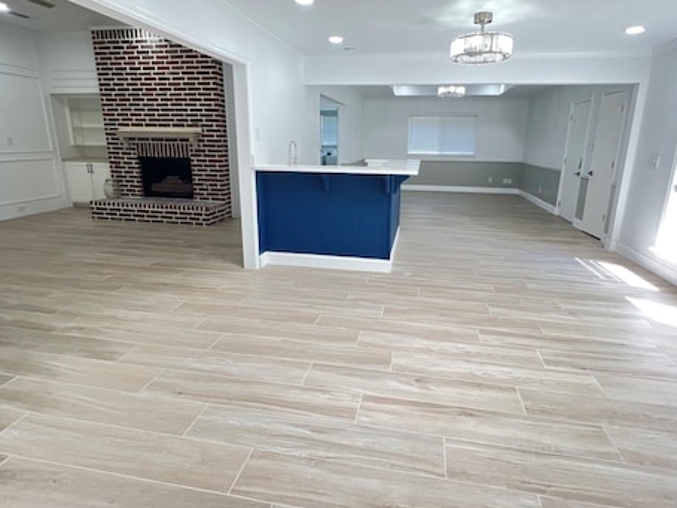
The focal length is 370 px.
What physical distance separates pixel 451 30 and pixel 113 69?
17.1ft

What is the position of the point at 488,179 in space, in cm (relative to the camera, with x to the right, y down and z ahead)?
(401, -200, 949)

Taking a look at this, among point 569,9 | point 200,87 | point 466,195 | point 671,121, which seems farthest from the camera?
point 466,195

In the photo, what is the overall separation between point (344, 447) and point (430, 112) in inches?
363

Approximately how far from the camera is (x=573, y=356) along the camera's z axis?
2.41 metres

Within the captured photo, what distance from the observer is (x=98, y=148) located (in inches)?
289

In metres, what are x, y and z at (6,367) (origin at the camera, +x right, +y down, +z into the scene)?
(-1.97, 0.66, 2.34)

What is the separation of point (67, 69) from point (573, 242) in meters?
8.74

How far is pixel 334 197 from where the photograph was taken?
3.89 meters

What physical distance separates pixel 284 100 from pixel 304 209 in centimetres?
157

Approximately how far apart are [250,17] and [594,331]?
13.1 feet

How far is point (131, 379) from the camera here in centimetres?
223

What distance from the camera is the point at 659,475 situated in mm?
1579

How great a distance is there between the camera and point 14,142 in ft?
20.5

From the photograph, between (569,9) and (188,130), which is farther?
(188,130)

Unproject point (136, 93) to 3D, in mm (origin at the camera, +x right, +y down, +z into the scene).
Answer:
(-3175, -2560, 5828)

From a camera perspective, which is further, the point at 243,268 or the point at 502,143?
the point at 502,143

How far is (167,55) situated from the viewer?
5.56 meters

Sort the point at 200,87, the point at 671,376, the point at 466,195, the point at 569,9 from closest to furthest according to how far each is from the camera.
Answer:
the point at 671,376, the point at 569,9, the point at 200,87, the point at 466,195

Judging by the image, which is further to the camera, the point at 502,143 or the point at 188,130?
the point at 502,143

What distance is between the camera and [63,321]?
114 inches

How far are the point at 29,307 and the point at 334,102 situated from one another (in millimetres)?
5915

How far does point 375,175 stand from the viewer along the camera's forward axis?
365 centimetres
